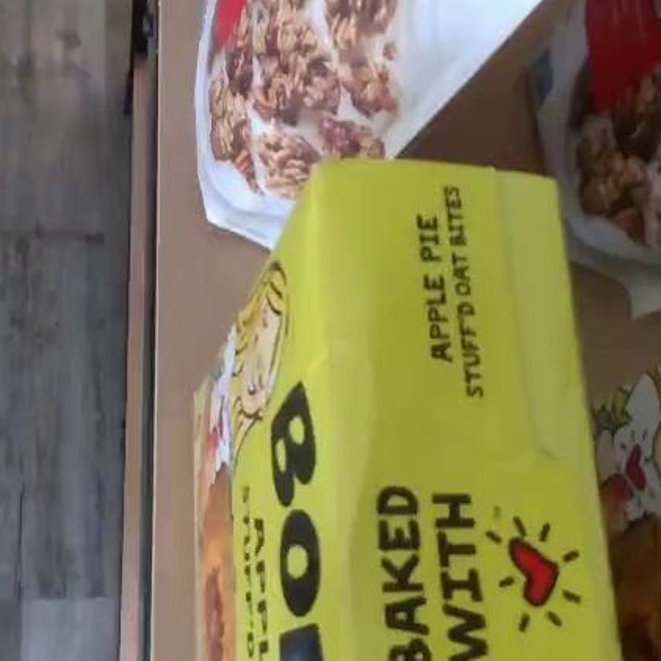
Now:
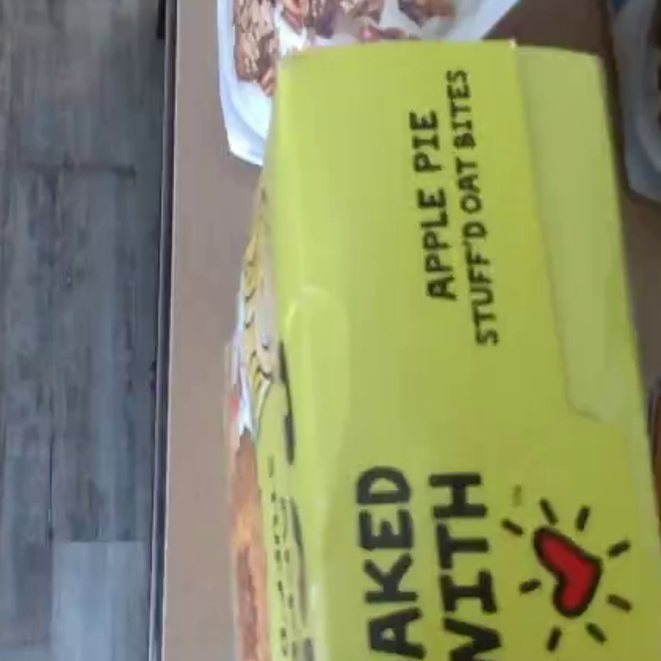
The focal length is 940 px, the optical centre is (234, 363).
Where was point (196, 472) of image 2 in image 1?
[181, 502]
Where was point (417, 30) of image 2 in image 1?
[368, 122]
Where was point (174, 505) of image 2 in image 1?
[162, 531]
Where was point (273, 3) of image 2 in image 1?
[245, 97]
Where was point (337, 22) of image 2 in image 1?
[301, 114]
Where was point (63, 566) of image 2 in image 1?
[32, 623]
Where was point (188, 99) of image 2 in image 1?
[170, 175]
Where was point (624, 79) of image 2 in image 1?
[547, 158]
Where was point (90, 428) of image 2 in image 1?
[59, 486]
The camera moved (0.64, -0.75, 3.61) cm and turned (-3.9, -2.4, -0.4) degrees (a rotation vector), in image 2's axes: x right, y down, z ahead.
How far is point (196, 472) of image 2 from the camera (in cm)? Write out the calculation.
Same point in image 1: (181, 502)
Lens distortion: small
Corrected for the turn = (181, 502) rotated by (3.9, 2.4, 0.4) degrees = (220, 437)
Shift in y = 437 - 472 = -35 px
Pixels from centre = 437 - 363 = 74 px
Depth = (focal length × move down - pixels from centre × move ahead) / shift = (940 × (-0.75) - 74 × 3.61) / (-35) = (-705 - 267.14) / (-35) = -972.14 / (-35) = 27.8 cm
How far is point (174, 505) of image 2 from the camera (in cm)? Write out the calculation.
Same point in image 1: (162, 531)
Lens distortion: small
Corrected for the turn = (162, 531) rotated by (3.9, 2.4, 0.4) degrees = (201, 465)
Shift in y = 465 - 505 = -40 px
Pixels from centre = 465 - 363 = 102 px
Depth = (focal length × move down - pixels from centre × move ahead) / shift = (940 × (-0.75) - 102 × 3.61) / (-40) = (-705 - 368.22) / (-40) = -1073.22 / (-40) = 26.8 cm
